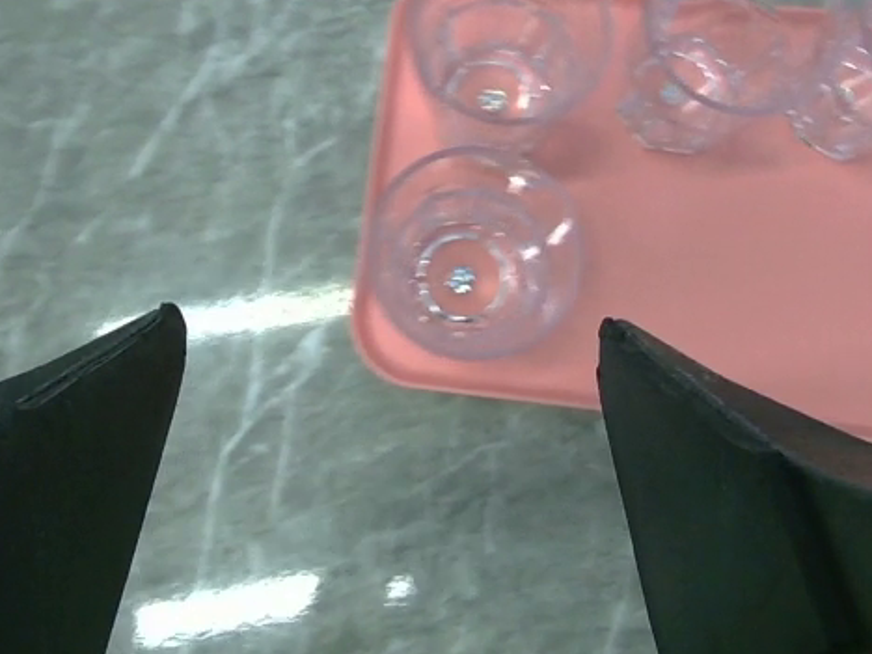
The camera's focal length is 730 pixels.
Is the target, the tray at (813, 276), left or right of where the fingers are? Pretty sure it's right.
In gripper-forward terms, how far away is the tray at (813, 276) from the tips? The tray at (813, 276): 14.4 cm.
